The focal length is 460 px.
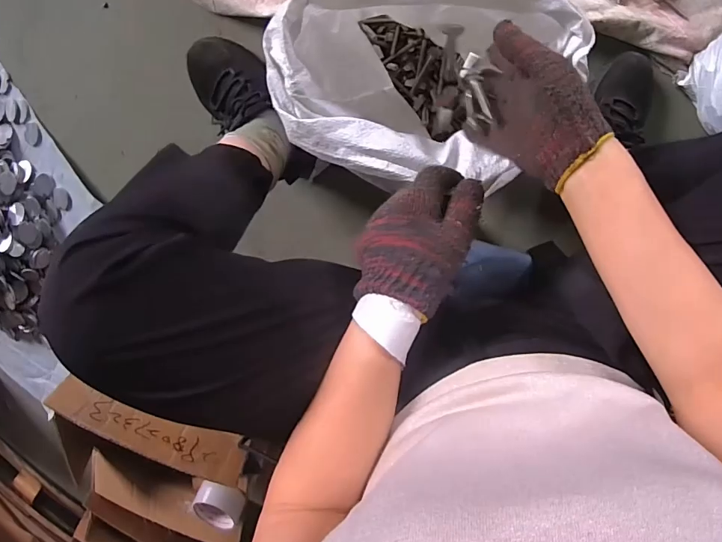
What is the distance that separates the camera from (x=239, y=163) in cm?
44.1

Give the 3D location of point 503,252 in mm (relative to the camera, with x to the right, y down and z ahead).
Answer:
(158, -20, 493)

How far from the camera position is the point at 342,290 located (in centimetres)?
38.7

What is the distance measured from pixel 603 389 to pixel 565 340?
2.68 inches

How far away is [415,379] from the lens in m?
0.358

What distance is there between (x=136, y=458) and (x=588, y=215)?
0.868 meters

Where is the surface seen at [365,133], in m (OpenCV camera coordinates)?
(0.002, -0.117, 0.380)

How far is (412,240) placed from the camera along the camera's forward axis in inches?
12.83

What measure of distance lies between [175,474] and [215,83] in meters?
0.689

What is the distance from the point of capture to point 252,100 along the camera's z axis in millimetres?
514

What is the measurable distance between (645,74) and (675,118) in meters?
0.107

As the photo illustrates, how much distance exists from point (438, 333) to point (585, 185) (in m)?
0.168

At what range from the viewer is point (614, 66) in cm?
48.7

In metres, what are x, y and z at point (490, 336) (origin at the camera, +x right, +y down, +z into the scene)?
(0.104, 0.054, 0.361)

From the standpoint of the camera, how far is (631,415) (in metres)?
0.252

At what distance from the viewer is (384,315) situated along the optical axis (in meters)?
0.326

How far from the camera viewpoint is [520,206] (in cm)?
59.7
